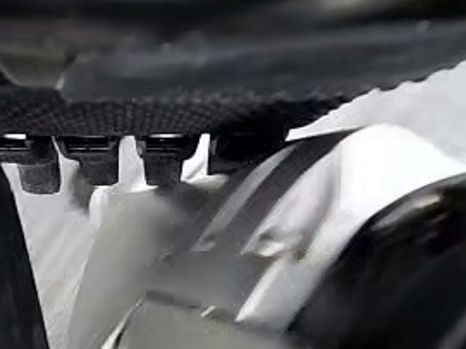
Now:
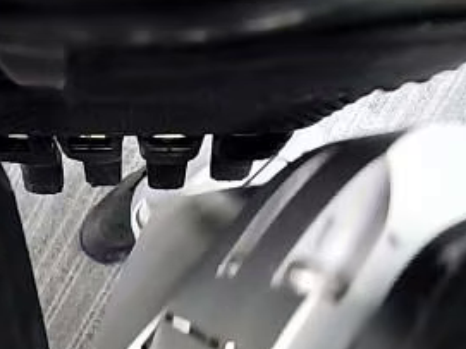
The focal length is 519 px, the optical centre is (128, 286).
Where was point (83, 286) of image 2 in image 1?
out of view
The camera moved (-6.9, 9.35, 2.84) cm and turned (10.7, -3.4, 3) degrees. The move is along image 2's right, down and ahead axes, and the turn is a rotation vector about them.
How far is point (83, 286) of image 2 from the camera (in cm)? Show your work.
Same point in image 1: out of view, so can't triangulate
Depth ≈ 65.0 cm
